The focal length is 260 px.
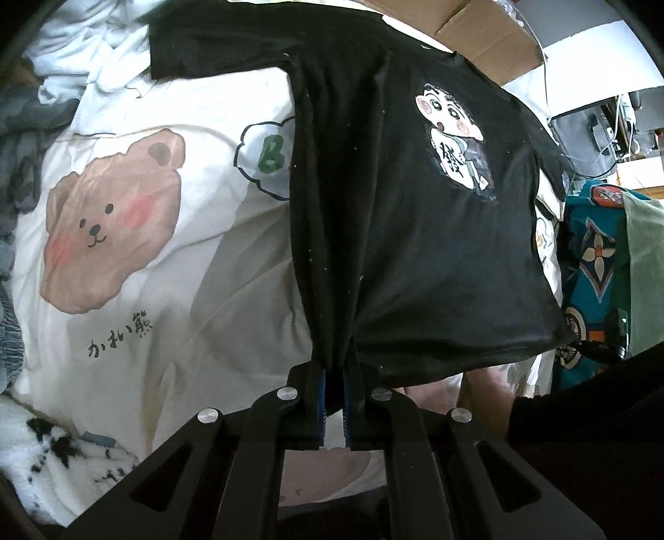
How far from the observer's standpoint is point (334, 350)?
0.110 metres

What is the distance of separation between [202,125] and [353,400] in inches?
10.69

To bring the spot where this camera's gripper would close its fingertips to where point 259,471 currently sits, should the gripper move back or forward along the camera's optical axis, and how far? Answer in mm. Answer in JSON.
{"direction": "back", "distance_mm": 83}

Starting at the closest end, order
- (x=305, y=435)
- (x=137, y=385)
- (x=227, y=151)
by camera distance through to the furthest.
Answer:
(x=305, y=435) → (x=137, y=385) → (x=227, y=151)

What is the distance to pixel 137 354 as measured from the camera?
0.522 feet

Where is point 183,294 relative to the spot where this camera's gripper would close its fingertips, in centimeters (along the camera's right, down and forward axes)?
(-12.5, -2.0, 5.8)

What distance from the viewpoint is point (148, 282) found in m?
0.175

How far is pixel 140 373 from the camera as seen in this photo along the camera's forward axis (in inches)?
6.19

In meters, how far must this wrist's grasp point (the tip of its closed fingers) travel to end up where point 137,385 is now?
0.174

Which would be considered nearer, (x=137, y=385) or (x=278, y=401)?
(x=278, y=401)

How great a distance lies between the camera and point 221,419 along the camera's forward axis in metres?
0.065

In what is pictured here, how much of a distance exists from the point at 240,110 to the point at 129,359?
26.4 cm

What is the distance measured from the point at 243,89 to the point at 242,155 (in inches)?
3.79

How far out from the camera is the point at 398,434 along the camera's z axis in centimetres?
6.0

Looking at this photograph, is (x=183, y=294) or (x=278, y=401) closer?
(x=278, y=401)

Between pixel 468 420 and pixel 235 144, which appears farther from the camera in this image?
pixel 235 144

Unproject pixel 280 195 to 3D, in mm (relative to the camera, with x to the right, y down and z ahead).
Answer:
(-48, -77, 227)

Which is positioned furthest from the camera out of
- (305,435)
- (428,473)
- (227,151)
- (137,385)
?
(227,151)

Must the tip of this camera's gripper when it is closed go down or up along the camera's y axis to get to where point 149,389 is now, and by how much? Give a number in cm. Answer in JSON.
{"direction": "down", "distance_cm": 6.0}

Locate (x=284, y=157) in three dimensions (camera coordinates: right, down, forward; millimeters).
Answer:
(-46, -117, 226)

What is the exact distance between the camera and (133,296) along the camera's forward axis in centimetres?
16.6

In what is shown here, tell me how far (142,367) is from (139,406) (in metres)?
0.036

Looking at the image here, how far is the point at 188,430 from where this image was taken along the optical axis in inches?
2.24

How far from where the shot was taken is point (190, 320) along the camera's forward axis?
0.188 metres

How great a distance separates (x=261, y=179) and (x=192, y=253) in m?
0.094

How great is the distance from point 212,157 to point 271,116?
0.255 feet

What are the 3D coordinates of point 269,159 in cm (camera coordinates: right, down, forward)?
(-6.0, -11.4, 22.3)
